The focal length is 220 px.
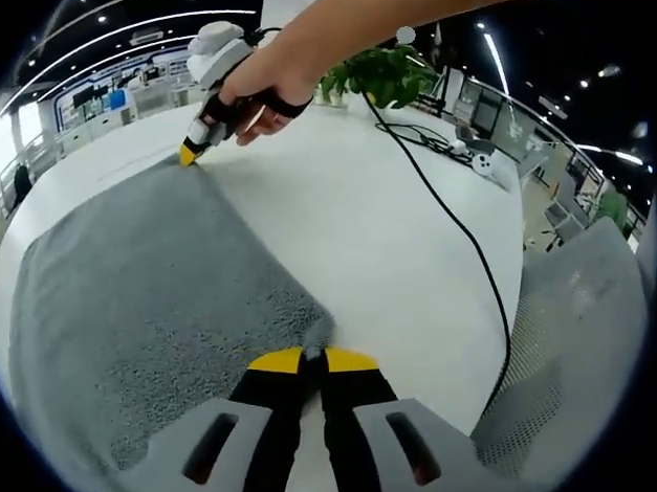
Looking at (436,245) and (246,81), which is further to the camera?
(436,245)

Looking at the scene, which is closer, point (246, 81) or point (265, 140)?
point (246, 81)

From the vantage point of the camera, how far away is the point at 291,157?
1.039 ft

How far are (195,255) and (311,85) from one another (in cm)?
17.6

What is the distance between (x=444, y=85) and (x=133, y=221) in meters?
2.068

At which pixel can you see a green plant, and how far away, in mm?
[387,76], 496 mm

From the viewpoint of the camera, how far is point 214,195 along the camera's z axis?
217 millimetres

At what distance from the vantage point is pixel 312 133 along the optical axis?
42.3 cm

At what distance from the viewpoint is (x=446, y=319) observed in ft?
0.509

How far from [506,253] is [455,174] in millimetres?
239

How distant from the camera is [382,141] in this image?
1.506 ft

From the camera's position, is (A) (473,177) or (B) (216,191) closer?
(B) (216,191)

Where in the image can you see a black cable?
(464,230)

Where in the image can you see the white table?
(360,202)

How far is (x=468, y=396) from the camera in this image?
0.108 meters

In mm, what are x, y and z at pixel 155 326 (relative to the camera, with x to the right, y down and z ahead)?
(-109, 51, 103)

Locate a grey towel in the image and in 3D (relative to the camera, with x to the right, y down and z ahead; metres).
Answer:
(140, 275), at (-0.142, 0.022, 0.123)

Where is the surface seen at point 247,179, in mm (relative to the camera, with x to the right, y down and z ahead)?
(-99, -82, 254)

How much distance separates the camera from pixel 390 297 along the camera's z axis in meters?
0.164

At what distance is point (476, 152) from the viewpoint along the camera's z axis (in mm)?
568

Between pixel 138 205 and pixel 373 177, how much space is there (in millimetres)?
308
